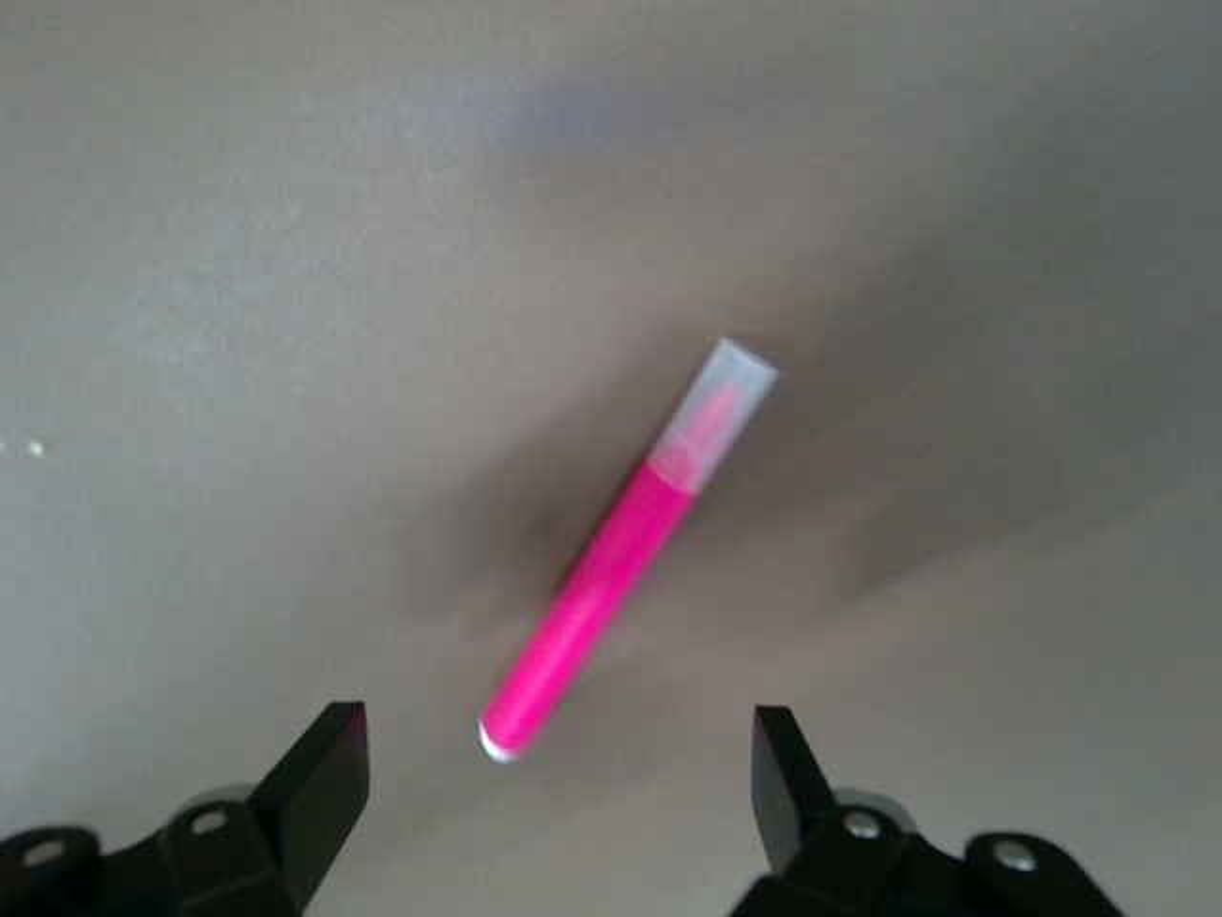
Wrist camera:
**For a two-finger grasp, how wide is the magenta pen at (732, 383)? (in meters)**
0.016m.

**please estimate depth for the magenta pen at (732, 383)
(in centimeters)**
18.1cm.

